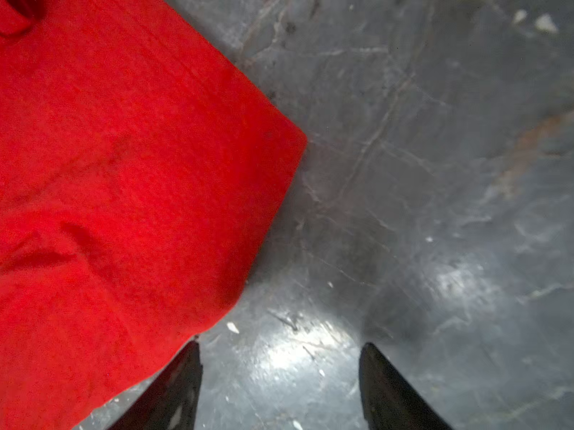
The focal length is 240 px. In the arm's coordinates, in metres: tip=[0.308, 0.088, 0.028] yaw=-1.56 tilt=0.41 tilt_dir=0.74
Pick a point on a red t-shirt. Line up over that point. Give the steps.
Red t-shirt: pixel (100, 186)
Spot straight below the gripper: (291, 322)
Gap right in the image ≈ -0.091 m
Gap up in the image ≈ 0.059 m
Image right, in the arm's axes = (cos(yaw), sin(yaw)) = (cos(-1.56), sin(-1.56)) = (0.011, -1.000)
Image up, in the arm's axes = (-sin(yaw), cos(yaw)) = (1.000, 0.011)
Move = gap right × image right + gap up × image up = -0.091 × (0.011, -1.000) + 0.059 × (1.000, 0.011) = (0.058, 0.092) m
Goal = tip + move = (0.308, 0.088) + (0.058, 0.092) = (0.366, 0.180) m
Distance to move = √(0.058² + 0.092²) = 0.109 m
Lined up before moving (within 0.02 m)? 0.109 ≥ 0.02, so no
